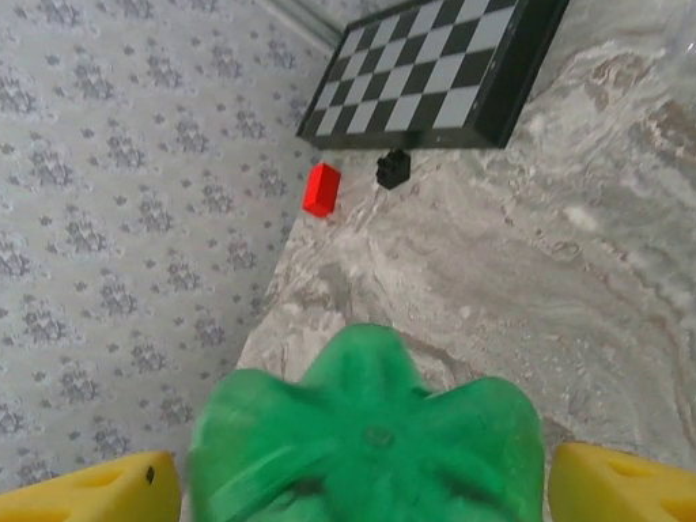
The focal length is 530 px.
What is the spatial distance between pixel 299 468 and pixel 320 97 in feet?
2.31

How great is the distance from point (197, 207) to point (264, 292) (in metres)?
0.16

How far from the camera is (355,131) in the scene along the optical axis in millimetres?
612

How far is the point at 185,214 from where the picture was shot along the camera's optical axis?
0.71 metres

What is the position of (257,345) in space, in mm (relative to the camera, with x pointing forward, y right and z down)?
(681, -116, 109)

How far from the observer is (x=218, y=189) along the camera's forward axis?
2.405 feet

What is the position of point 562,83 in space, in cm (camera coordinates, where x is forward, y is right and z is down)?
(44.4, 18.0, -14.9)

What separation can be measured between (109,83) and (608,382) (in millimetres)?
627

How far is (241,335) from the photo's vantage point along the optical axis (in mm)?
762

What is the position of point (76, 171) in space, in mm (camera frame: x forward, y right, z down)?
(635, -322, -106)

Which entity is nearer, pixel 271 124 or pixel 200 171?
pixel 200 171

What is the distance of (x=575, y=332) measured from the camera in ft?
1.13

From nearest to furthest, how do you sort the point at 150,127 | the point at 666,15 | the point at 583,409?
the point at 583,409 < the point at 666,15 < the point at 150,127

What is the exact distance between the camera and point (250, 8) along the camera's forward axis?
74.0cm

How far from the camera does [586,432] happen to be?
0.31 m

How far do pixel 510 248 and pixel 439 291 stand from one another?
7.5 centimetres

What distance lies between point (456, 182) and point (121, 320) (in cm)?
45.1

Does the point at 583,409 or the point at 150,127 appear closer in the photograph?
the point at 583,409

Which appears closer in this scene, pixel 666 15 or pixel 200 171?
pixel 666 15

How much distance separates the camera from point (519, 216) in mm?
424

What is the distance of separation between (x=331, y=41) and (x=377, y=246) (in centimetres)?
39.2

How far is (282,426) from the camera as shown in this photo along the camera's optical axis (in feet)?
0.29

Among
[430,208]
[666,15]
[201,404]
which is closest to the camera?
[666,15]
